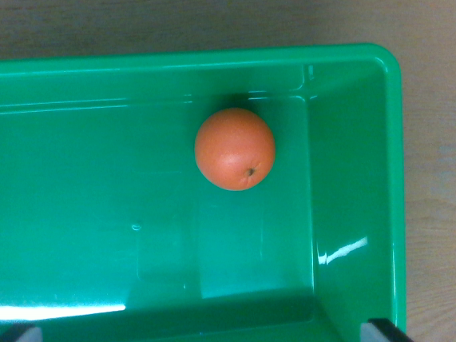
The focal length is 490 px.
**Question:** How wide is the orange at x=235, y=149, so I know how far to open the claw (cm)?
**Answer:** I'd put it at 6.8cm.

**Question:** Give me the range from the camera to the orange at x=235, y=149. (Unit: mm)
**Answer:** Roughly 400mm.

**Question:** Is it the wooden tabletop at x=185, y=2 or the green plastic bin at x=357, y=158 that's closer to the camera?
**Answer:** The green plastic bin is the nearer one.

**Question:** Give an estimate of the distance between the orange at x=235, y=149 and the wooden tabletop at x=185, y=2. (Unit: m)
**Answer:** Looks like 0.153m.

